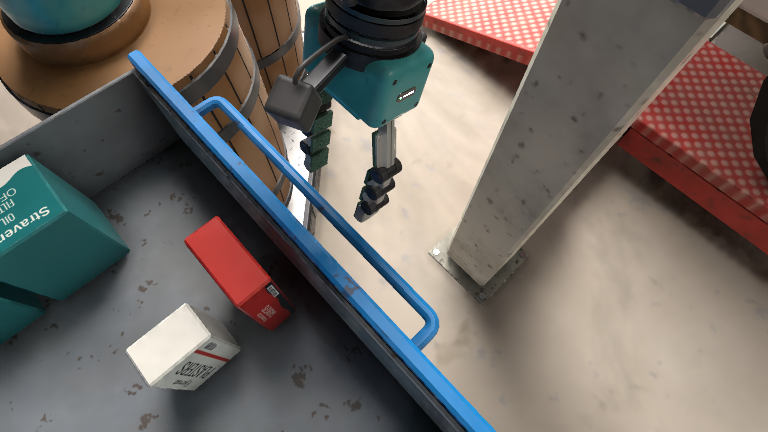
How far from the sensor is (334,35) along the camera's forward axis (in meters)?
0.263

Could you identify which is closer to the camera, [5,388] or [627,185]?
[5,388]

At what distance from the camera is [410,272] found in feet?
4.174

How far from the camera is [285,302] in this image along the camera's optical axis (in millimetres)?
413

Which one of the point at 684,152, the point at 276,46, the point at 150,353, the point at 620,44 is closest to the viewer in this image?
the point at 150,353

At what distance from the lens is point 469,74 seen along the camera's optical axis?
159.2cm

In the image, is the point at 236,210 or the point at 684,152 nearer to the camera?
the point at 236,210

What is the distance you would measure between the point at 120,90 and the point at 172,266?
0.194 metres

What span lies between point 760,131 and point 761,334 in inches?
23.24

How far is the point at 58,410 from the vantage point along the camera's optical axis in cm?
41.4

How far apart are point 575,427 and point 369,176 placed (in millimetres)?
1081

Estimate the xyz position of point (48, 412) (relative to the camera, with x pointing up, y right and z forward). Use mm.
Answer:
(-192, -328, 413)

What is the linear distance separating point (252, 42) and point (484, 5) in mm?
997

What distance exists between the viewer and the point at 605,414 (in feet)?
3.675

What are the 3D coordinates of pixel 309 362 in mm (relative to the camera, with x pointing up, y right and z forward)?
(-151, -77, 435)

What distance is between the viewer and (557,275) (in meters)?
1.275

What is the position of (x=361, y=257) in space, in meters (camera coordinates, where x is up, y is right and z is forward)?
(-0.127, -0.069, 1.290)

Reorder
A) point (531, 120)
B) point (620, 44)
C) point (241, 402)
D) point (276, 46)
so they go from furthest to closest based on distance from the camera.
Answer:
point (276, 46) > point (531, 120) > point (620, 44) > point (241, 402)

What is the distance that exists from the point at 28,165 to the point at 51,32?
31.2 cm

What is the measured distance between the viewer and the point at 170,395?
0.421 metres

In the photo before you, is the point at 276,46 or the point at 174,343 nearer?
the point at 174,343

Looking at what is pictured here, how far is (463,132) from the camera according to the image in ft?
4.867

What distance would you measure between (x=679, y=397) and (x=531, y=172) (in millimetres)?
889
